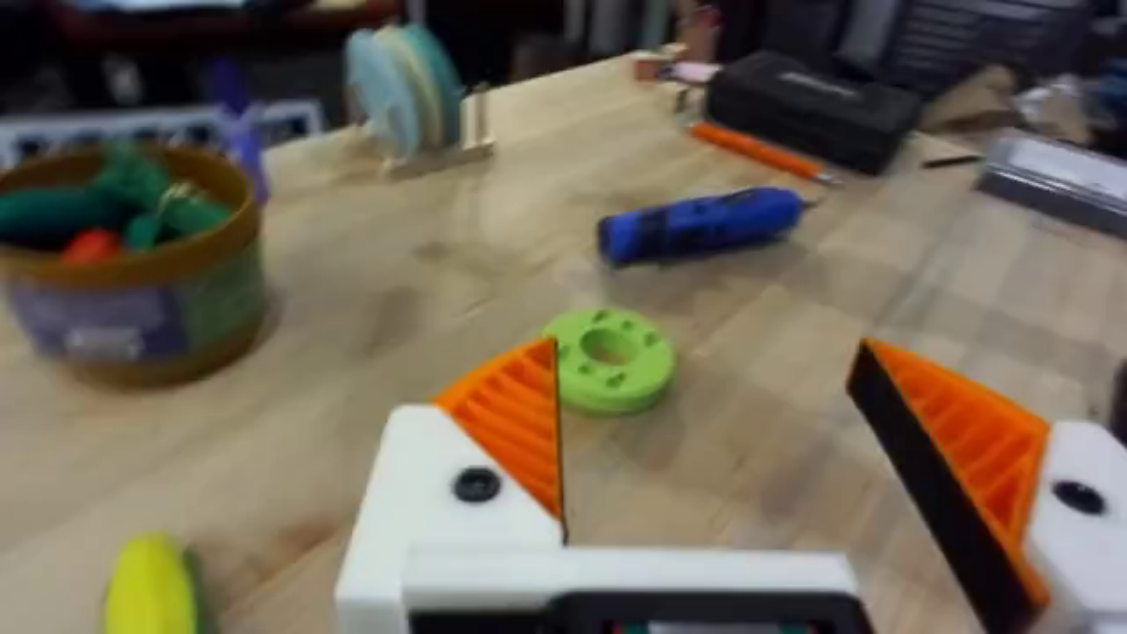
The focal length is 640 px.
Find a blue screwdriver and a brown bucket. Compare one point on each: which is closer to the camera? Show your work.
Blue screwdriver: pixel (707, 224), depth ≈ 54.2 cm
Brown bucket: pixel (131, 289), depth ≈ 32.6 cm
Compare the depths: 32.6 < 54.2
Closer: brown bucket
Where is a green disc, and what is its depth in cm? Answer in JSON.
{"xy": [606, 358], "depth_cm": 43.6}
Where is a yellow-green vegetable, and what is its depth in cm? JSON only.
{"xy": [152, 590], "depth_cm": 25.3}
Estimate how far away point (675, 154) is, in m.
0.74
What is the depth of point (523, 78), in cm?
259.2
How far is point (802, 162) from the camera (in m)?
0.72
